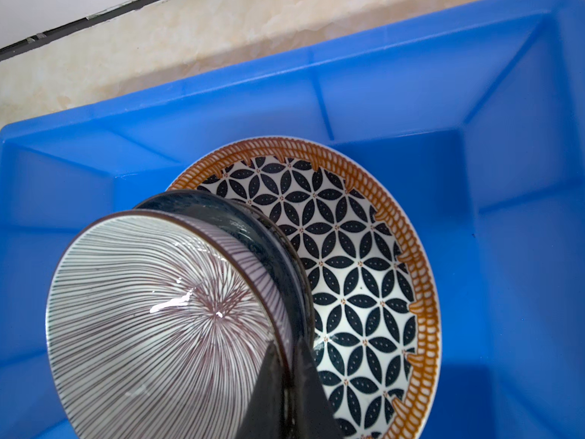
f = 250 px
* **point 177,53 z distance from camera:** 0.276 m
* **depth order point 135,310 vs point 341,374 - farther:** point 341,374
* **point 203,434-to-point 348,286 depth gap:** 0.046 m
